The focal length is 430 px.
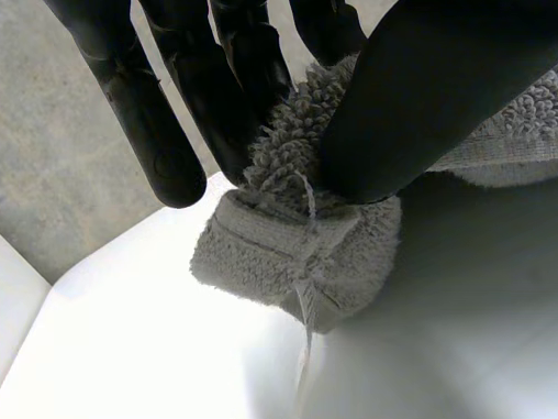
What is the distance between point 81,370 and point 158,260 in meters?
0.144

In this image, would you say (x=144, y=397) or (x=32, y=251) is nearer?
(x=144, y=397)

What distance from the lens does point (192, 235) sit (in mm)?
506

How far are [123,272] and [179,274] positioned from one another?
131mm

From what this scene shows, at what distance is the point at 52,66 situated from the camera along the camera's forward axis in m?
0.584

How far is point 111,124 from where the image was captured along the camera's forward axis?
62.6 cm

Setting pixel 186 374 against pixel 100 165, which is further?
pixel 100 165

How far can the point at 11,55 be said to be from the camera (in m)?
0.568

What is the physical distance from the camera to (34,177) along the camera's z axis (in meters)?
0.624

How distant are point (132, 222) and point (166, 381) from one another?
417 mm

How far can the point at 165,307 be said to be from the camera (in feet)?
1.290

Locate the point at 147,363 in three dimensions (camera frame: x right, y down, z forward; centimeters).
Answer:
(-9.8, 11.5, 33.2)

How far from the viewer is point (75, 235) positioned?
2.186 feet

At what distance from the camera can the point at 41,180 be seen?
62.8 centimetres

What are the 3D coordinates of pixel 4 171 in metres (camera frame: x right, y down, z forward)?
(-0.380, -0.054, 0.612)

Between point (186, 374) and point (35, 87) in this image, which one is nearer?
point (186, 374)

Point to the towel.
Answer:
(300, 244)

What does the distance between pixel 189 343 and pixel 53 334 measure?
0.247m
